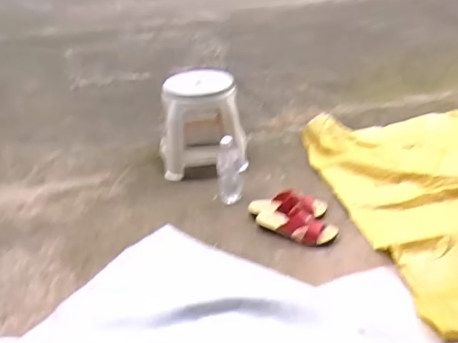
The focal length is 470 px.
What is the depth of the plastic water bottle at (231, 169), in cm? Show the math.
Edges: (225, 135), (233, 203)
Physical size: about 21.4 cm
Apparent size = sqrt((233 - 225)^2 + (203 - 135)^2) = 68 px
Distance = focal length * physical size / apparent size = 470 * 21.4 / 68 = 147.9 cm
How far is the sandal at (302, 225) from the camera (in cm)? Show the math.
Edges: (263, 211), (332, 241)
Physical size: about 21.0 cm
Apparent size = sqrt((332 - 263)^2 + (241 - 211)^2) = 75 px
Distance = focal length * physical size / apparent size = 470 * 21.0 / 75 = 131.6 cm
